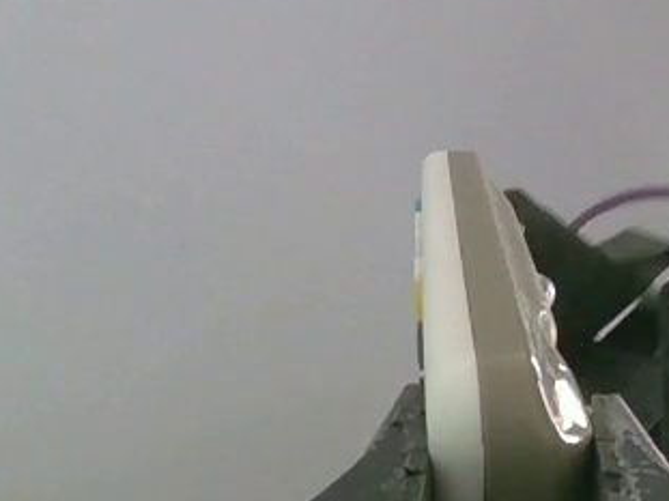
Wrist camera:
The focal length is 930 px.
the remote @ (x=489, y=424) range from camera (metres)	0.11
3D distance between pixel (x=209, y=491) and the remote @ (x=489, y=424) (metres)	0.75
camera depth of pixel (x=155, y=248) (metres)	0.79
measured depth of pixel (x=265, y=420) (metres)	0.82
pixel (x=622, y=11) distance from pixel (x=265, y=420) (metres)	0.50
